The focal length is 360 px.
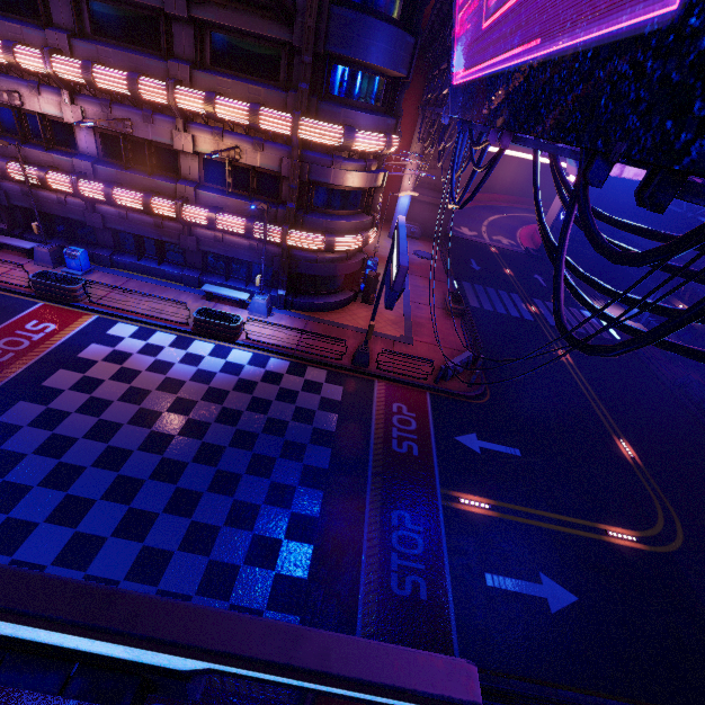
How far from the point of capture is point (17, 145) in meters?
16.2

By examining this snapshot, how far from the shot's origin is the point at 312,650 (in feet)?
8.94

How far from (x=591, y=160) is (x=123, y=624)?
5923mm

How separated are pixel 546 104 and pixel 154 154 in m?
18.6

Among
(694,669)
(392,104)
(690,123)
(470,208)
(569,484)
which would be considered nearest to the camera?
(690,123)

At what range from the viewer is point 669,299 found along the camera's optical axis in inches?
1132

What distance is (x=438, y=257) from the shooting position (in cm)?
3405

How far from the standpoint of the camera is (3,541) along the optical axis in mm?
9107

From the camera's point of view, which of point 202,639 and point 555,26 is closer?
point 202,639

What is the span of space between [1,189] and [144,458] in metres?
17.7

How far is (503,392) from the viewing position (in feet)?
62.3

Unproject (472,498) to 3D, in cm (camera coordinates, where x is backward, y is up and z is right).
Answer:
(-1319, -535, 439)

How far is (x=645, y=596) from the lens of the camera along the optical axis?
11581mm

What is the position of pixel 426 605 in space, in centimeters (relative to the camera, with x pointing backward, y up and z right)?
(-1000, -703, 205)

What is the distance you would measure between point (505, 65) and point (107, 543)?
14200mm

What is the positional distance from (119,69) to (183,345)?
11.8 meters

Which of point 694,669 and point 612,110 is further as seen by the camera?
point 694,669

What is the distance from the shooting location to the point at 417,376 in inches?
715

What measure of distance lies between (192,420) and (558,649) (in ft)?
43.6

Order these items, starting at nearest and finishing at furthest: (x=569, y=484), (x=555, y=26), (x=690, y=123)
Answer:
(x=690, y=123)
(x=555, y=26)
(x=569, y=484)

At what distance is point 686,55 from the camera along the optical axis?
2.49 meters

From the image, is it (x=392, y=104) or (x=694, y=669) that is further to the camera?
(x=392, y=104)

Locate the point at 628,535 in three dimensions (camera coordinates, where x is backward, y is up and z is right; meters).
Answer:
(-13.34, -6.77, 10.21)
